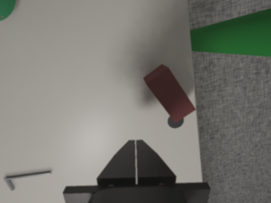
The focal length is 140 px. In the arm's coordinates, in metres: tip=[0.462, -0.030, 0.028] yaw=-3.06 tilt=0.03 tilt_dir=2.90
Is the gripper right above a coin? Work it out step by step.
Coin: pixel (173, 124)
Where the gripper would land: (134, 124)
Error right in the picture ~ 0.056 m
Error up in the picture ~ -0.002 m
Picture right, in the arm's axes = (cos(yaw), sin(yaw)) = (cos(-3.06), sin(-3.06)) = (-0.997, -0.082)
Picture up, in the arm's axes = (-sin(yaw), cos(yaw)) = (0.082, -0.997)
Move = error right * picture right + error up * picture up = 0.056 * (-0.997, -0.082) + (-0.002) * (0.082, -0.997) = (-0.056, -0.003) m
New position = tip + move = (0.462, -0.030) + (-0.056, -0.003) = (0.406, -0.033) m
Length of the move = sqrt((-0.056)**2 + (-0.003)**2) = 0.056 m
Lined up (within 0.02 m)? 0.056 >= 0.02, so no
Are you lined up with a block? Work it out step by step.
Block: pixel (169, 93)
Where the gripper would land: (134, 124)
Error right in the picture ~ 0.039 m
Error up in the picture ~ 0.055 m
Picture right, in the arm's axes = (cos(yaw), sin(yaw)) = (cos(-3.06), sin(-3.06)) = (-0.997, -0.082)
Picture up, in the arm's axes = (-sin(yaw), cos(yaw)) = (0.082, -0.997)
Move = error right * picture right + error up * picture up = 0.039 * (-0.997, -0.082) + 0.055 * (0.082, -0.997) = (-0.034, -0.058) m
New position = tip + move = (0.462, -0.030) + (-0.034, -0.058) = (0.428, -0.088) m
Length of the move = sqrt((-0.034)**2 + (-0.058)**2) = 0.067 m
Lined up (within 0.02 m)? 0.067 >= 0.02, so no
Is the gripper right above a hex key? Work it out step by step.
Hex key: pixel (23, 176)
Where the gripper would land: (134, 124)
Error right in the picture ~ -0.177 m
Error up in the picture ~ -0.082 m
Picture right, in the arm's axes = (cos(yaw), sin(yaw)) = (cos(-3.06), sin(-3.06)) = (-0.997, -0.082)
Picture up, in the arm's axes = (-sin(yaw), cos(yaw)) = (0.082, -0.997)
Move = error right * picture right + error up * picture up = -0.177 * (-0.997, -0.082) + (-0.082) * (0.082, -0.997) = (0.170, 0.096) m
New position = tip + move = (0.462, -0.030) + (0.170, 0.096) = (0.632, 0.066) m
Length of the move = sqrt(0.170**2 + 0.096**2) = 0.195 m
Lined up (within 0.02 m)? 0.195 >= 0.02, so no
